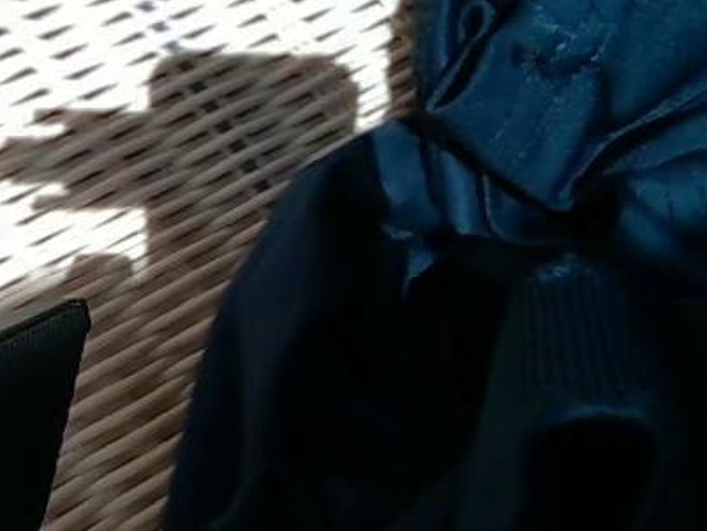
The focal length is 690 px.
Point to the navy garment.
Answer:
(587, 267)

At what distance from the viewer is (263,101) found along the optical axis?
0.15 m

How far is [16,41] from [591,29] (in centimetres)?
11.3

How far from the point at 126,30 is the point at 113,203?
3.6cm

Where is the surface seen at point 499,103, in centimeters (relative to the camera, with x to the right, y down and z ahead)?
(2.8, -3.2, 13.6)

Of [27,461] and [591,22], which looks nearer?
[27,461]

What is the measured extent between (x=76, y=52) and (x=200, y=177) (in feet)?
0.12

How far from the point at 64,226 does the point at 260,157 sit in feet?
0.14

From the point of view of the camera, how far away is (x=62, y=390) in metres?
0.10

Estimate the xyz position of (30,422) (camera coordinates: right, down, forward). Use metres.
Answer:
(-0.043, 0.021, 0.088)

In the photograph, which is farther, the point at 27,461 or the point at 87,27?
the point at 87,27

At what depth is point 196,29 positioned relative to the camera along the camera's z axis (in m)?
0.14

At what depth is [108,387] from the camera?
14.0 cm

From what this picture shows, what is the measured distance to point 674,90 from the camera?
13.5cm

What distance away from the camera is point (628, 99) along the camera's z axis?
136 millimetres

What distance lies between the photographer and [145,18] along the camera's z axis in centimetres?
14.1

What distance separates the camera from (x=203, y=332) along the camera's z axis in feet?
0.48

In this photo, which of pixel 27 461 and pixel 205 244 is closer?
pixel 27 461
